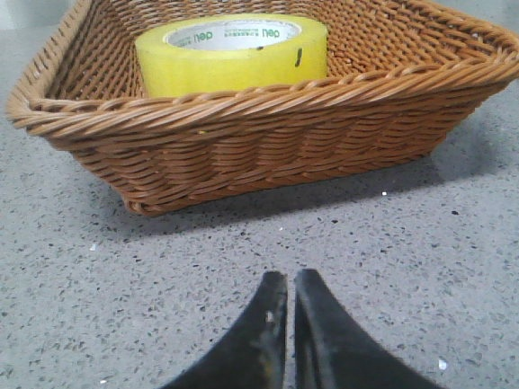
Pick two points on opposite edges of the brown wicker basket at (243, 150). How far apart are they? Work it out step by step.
True size: about 20.8 cm
Edges: (7, 107), (475, 107)
Size in the image = 475 - 7 = 468 px
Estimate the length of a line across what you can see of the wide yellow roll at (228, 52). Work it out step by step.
True size: about 10.3 cm
Edges: (139, 62), (325, 42)
Size in the image = sqrt((325 - 139)^2 + (62 - 42)^2) = 187 px
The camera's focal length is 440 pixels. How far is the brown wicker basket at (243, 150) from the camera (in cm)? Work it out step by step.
Depth = focal length * true size / size in the image = 440 * 20.8 / 468 = 19.6 cm
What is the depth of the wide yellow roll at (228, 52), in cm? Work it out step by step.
Depth = focal length * true size / size in the image = 440 * 10.3 / 187 = 24.2 cm
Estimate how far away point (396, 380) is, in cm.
6.4
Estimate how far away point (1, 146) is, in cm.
28.7
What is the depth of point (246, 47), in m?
0.30
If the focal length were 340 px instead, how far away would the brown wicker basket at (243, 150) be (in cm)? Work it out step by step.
Depth = focal length * true size / size in the image = 340 * 20.8 / 468 = 15.1 cm
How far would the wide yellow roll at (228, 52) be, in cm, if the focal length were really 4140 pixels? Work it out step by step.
Depth = focal length * true size / size in the image = 4140 * 10.3 / 187 = 228.0 cm
